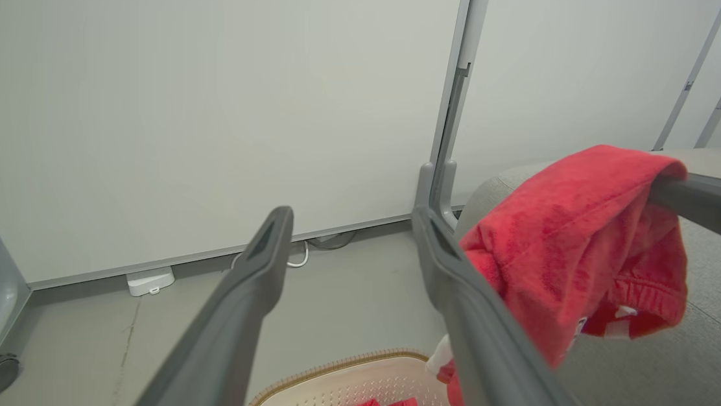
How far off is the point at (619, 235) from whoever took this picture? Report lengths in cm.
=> The depth is 15.6 centimeters.
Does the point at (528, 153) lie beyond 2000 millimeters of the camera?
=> nope
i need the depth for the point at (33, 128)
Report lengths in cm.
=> Depth: 49.3 centimeters.
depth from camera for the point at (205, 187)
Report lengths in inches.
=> The depth is 25.8 inches.
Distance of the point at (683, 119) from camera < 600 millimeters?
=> nope
